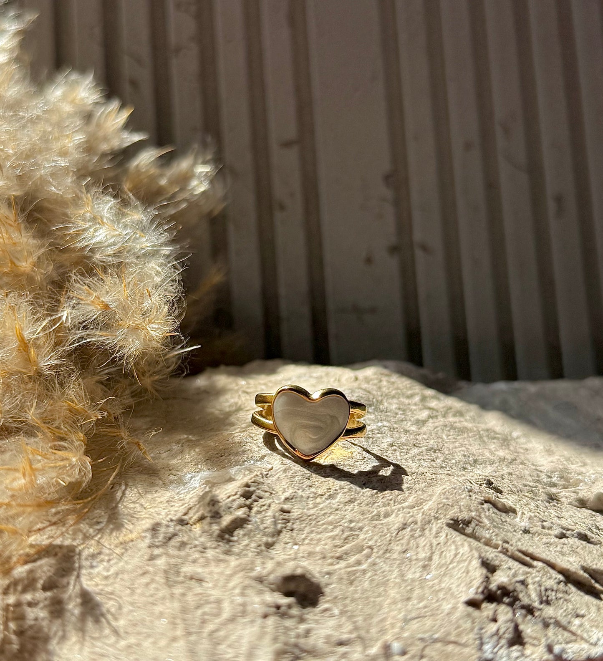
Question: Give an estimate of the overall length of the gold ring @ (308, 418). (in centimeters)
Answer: 2.0 centimeters.

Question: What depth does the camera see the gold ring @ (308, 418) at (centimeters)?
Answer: 14.7 centimeters.

